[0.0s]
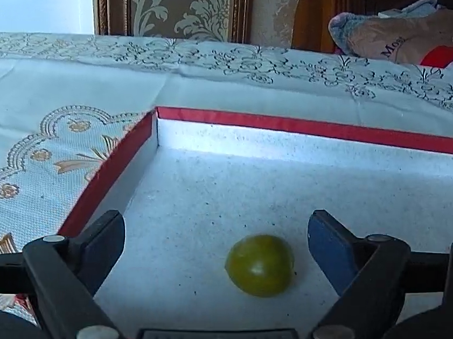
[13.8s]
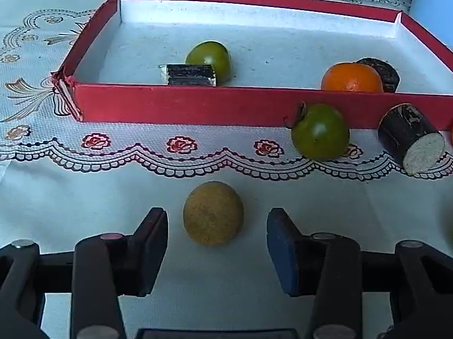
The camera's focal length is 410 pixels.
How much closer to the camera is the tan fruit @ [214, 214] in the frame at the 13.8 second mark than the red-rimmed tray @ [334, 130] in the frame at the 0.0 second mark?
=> 0.127 m.
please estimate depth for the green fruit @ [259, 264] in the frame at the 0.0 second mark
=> ~0.185 m.
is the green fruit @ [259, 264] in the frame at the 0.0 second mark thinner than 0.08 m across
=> Yes.
